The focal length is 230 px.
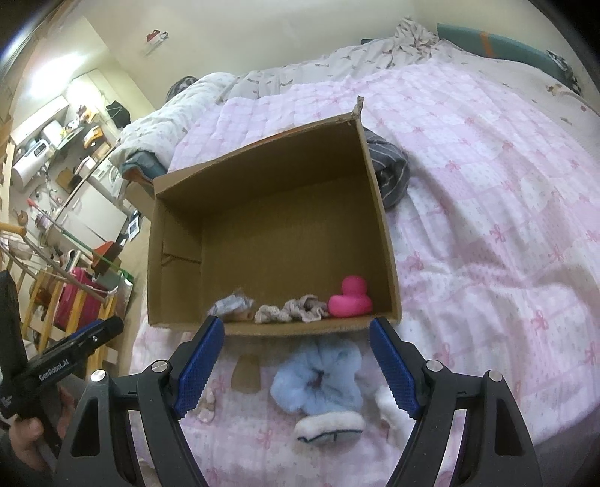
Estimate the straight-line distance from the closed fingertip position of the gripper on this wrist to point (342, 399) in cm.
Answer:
10.1

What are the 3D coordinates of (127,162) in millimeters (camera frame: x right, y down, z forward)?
(-474, -269, 468)

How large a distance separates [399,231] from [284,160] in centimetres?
16.6

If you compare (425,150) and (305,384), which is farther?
(425,150)

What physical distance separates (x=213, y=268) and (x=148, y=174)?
424 mm

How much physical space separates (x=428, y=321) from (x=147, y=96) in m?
2.08

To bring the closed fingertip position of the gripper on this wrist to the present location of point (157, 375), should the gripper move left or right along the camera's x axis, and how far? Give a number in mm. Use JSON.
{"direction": "left", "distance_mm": 53}

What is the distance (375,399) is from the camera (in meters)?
0.18

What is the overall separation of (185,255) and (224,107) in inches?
28.42

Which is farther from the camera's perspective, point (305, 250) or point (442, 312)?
point (305, 250)

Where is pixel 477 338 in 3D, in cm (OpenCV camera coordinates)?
(16.8, 7.4, 15.7)

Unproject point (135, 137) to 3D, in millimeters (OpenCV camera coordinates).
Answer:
(-535, -402, 541)

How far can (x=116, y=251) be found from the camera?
138.0 centimetres

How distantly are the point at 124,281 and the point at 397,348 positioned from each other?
1856mm

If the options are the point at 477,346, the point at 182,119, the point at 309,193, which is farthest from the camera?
the point at 182,119

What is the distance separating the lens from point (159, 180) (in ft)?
0.94

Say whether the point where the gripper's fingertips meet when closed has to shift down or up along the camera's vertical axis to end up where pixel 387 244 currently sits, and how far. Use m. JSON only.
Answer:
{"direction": "up", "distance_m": 0.048}

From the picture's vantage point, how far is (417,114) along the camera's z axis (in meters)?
0.38

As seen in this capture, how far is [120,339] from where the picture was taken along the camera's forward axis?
1171 mm

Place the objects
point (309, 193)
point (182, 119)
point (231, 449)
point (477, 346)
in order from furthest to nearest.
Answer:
point (182, 119) > point (309, 193) > point (231, 449) > point (477, 346)

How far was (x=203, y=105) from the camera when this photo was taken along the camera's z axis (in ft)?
2.48

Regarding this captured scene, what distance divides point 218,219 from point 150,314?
183 millimetres

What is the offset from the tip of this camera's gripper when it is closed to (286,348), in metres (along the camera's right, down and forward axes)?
(-0.014, 0.062, 0.114)

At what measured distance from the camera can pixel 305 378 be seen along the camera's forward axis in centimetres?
18.9

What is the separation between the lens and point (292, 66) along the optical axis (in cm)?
89.7

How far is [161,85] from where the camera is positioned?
1.10m
